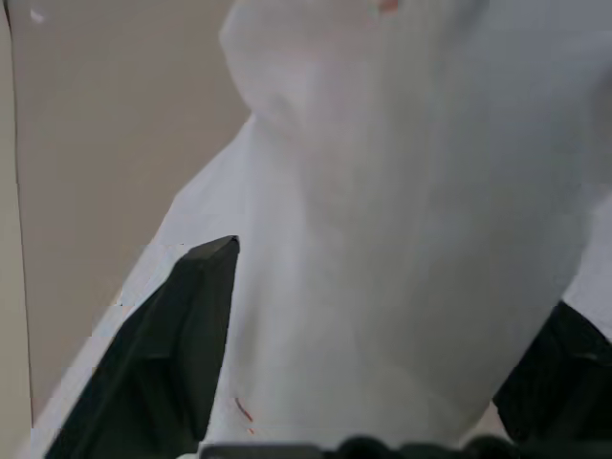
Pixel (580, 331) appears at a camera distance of 6.8 cm.
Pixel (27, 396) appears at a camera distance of 21.8 cm.
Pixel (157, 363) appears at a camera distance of 6.2 cm.
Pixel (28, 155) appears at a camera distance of 33.2 cm.
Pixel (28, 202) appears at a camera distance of 30.4 cm.
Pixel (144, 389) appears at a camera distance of 6.3 cm.
